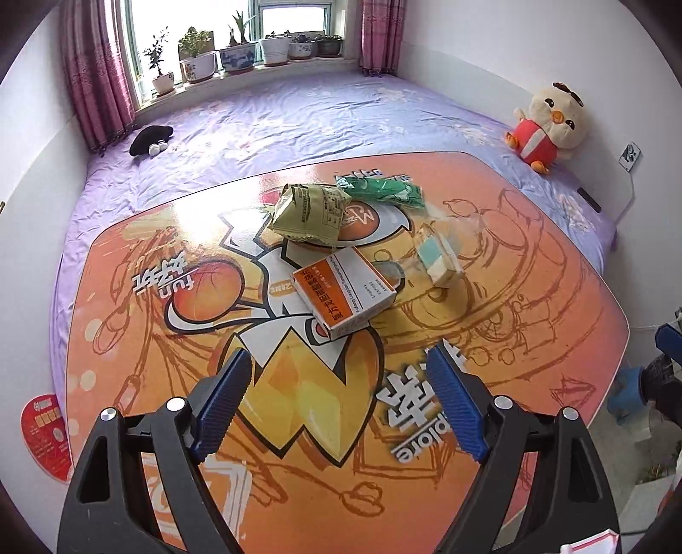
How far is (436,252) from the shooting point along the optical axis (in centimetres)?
18.1

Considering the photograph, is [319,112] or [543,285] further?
[319,112]

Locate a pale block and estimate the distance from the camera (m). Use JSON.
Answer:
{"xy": [439, 256], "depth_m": 0.178}

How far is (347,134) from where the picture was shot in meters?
0.897

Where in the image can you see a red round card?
(45, 435)

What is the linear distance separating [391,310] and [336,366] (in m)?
0.054

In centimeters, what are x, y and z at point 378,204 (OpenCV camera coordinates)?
(3.8, -7.4, 24.8)

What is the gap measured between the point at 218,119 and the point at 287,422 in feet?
4.348

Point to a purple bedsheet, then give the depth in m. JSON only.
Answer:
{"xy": [299, 119], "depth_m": 0.973}

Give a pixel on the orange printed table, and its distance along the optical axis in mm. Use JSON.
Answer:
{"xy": [163, 376], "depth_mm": 132}

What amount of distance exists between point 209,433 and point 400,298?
148 mm

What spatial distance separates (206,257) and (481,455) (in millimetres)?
216

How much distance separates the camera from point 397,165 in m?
0.305

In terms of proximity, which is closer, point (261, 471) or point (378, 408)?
point (261, 471)

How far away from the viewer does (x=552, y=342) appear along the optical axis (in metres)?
0.161

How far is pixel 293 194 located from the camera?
16.4 centimetres

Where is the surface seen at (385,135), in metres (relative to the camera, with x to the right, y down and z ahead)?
(0.181, -0.574, 0.913)

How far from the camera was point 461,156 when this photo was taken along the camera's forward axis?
0.358 meters

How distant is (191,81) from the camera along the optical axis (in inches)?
39.97

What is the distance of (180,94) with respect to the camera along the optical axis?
39.51 inches

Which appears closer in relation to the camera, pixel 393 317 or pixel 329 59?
pixel 393 317

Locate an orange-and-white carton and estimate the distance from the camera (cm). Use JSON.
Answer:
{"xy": [343, 294], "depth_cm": 15.9}

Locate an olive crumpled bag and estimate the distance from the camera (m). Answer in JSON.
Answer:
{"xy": [309, 213], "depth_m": 0.163}
